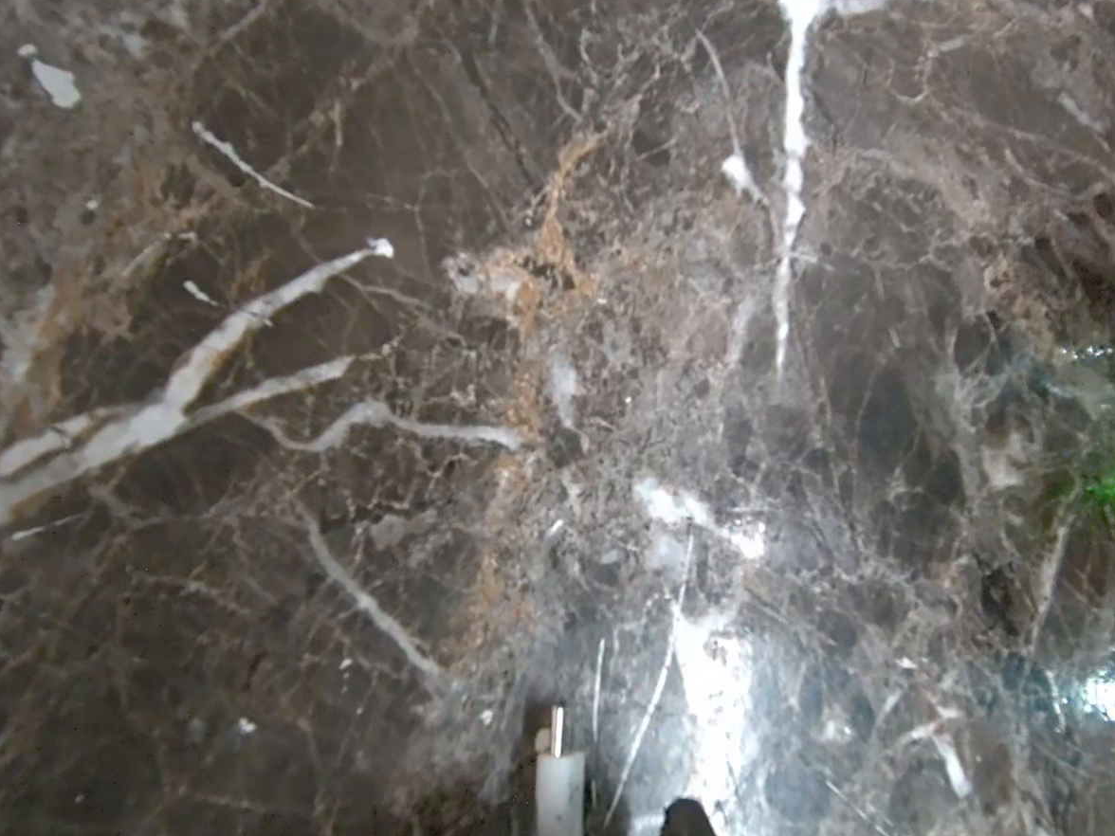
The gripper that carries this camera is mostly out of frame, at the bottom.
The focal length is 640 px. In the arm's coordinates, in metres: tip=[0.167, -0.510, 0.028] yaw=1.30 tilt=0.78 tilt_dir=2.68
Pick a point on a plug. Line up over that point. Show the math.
Plug: at (559, 781)
Where the gripper would land: (583, 815)
Error right in the image: about -0.004 m
Error up in the image: about 0.005 m
Image right, in the arm's axes = (cos(yaw), sin(yaw)) = (cos(1.30), sin(1.30)) = (0.267, 0.964)
Image up, in the arm's axes = (-sin(yaw), cos(yaw)) = (-0.964, 0.267)
Move = error right * image right + error up * image up = -0.004 * (0.267, 0.964) + 0.005 * (-0.964, 0.267) = (-0.006, -0.003) m
Target = tip + move = (0.167, -0.510) + (-0.006, -0.003) = (0.161, -0.513) m
Distance to move = sqrt((-0.006)^2 + (-0.003)^2) = 0.007 m
Lined up to begin with (within 0.02 m)? 0.007 < 0.02, so yes
